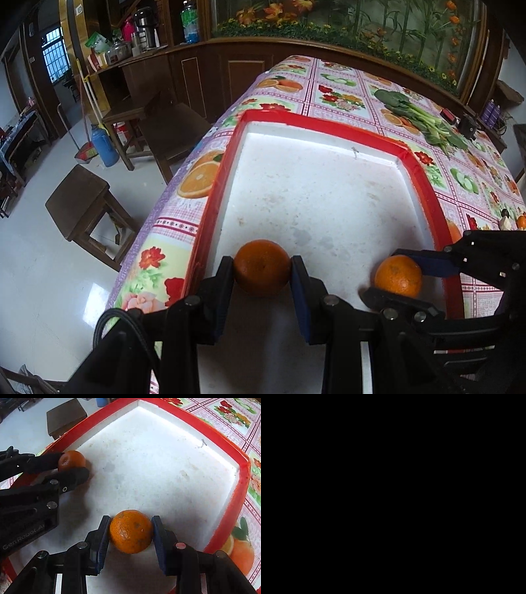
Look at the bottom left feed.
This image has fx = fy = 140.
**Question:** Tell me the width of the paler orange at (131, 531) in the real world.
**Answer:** 3.3 cm

